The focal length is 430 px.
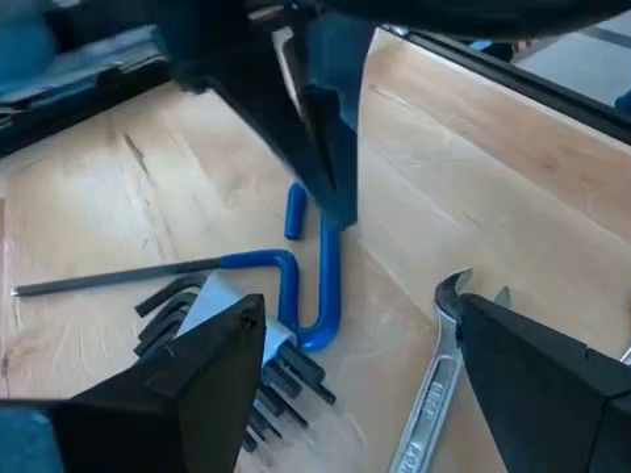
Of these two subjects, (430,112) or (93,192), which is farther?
(93,192)

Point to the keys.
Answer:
(189, 315)

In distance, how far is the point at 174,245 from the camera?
0.236 metres

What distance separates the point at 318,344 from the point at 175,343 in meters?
0.102

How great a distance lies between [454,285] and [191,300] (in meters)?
0.117

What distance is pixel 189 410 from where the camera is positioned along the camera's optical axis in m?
0.061

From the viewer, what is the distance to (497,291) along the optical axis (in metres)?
0.172

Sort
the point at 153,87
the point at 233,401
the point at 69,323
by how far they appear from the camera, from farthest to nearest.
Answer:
the point at 153,87, the point at 69,323, the point at 233,401

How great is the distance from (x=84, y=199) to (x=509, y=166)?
264 millimetres

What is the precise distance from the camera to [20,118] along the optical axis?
0.348 meters

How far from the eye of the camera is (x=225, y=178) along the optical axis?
26.6cm

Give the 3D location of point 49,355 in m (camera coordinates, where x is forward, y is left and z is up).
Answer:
(0.206, 0.127, -0.057)

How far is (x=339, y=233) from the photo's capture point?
0.701 feet

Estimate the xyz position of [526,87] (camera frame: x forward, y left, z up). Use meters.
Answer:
(0.254, -0.128, 0.091)

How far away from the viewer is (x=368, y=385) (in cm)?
15.9

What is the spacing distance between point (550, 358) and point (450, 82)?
0.810ft

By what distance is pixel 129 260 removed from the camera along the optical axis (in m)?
0.237
